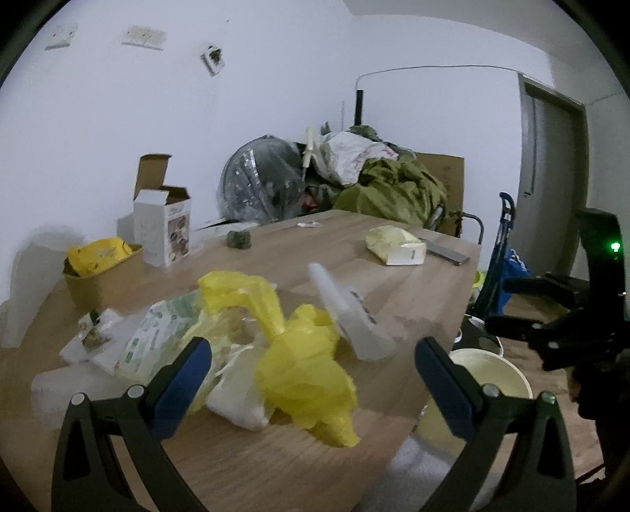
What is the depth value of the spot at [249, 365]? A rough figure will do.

19cm

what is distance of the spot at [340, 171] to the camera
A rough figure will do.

102cm

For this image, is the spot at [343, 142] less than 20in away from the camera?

No

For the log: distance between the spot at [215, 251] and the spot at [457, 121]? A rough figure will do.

216cm

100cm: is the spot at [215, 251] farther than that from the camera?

No

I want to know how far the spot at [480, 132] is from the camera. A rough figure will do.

144cm

